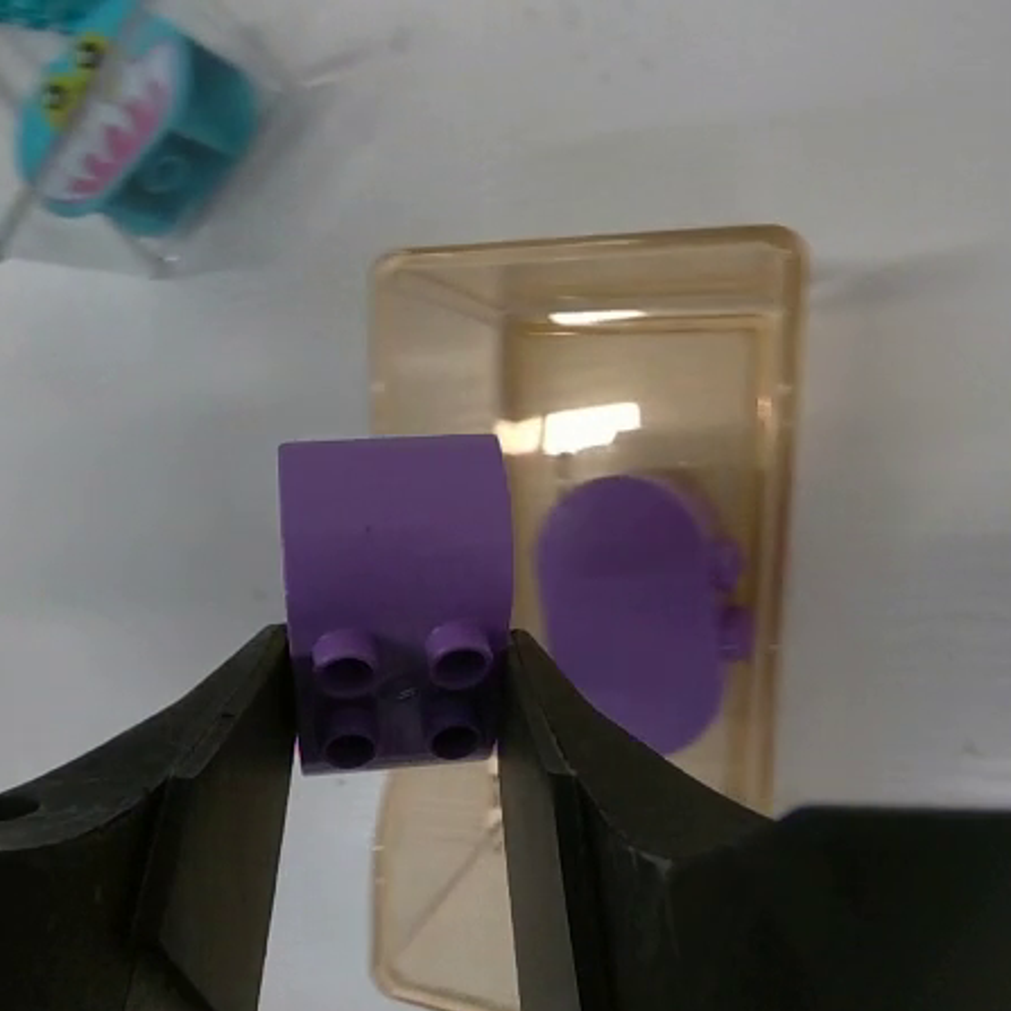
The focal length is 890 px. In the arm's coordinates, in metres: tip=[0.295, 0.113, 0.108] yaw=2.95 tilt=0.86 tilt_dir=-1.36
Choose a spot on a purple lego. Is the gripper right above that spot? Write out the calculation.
Purple lego: pixel (394, 521)
Spot straight below the gripper: (396, 650)
Error right in the image ≈ 0.012 m
Error up in the image ≈ 0.025 m
Image right, in the arm's axes = (cos(yaw), sin(yaw)) = (cos(2.95), sin(2.95)) = (-0.982, 0.190)
Image up, in the arm's axes = (-sin(yaw), cos(yaw)) = (-0.190, -0.982)
Move = error right × image right + error up × image up = 0.012 × (-0.982, 0.190) + 0.025 × (-0.190, -0.982) = (-0.017, -0.022) m
New position = tip + move = (0.295, 0.113) + (-0.017, -0.022) = (0.278, 0.091) m
Distance to move = √((-0.017)² + (-0.022)²) = 0.028 m
Lined up (within 0.02 m)? 0.028 ≥ 0.02, so no
